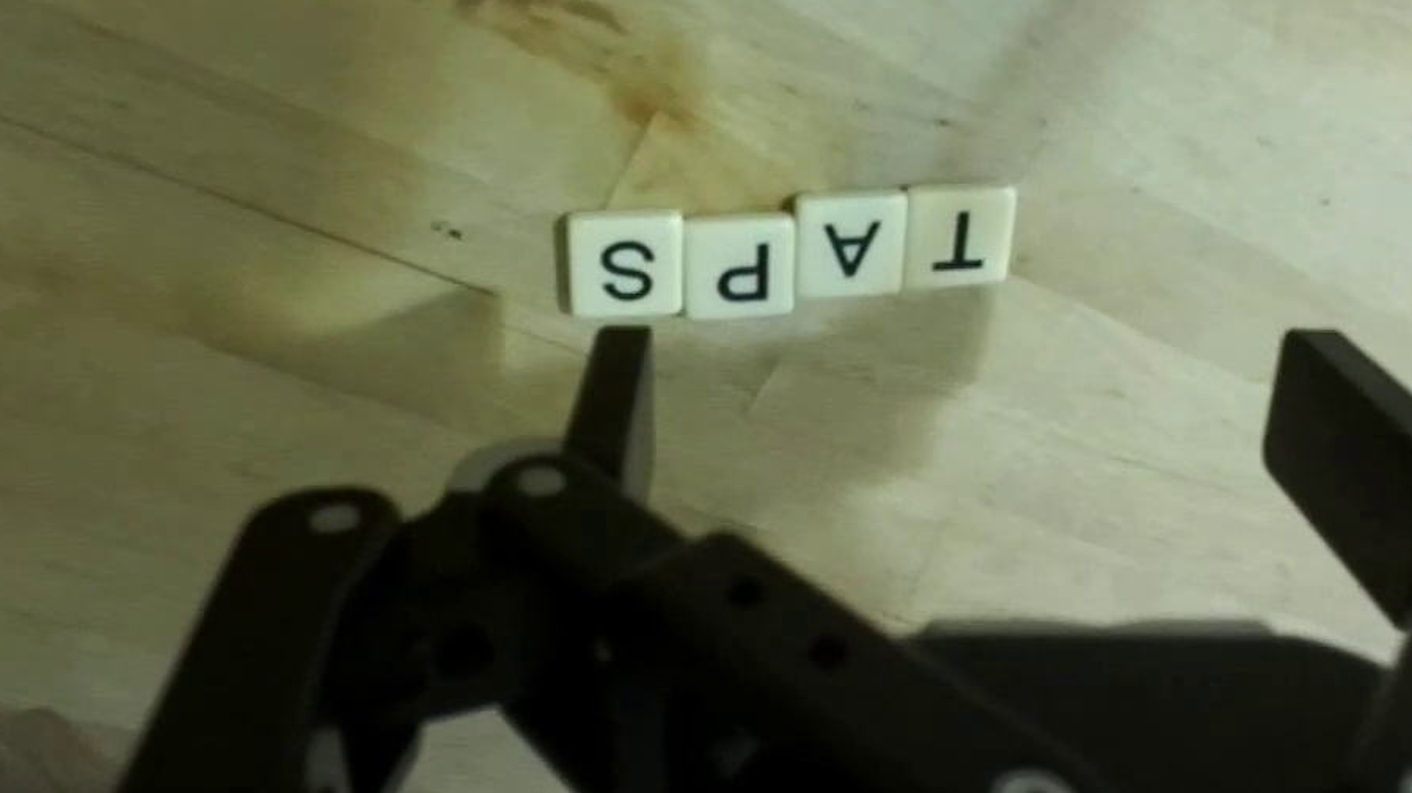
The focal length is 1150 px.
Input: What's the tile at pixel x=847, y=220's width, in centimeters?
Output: 1.8 centimeters.
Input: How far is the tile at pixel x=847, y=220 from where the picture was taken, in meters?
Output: 0.192 meters.
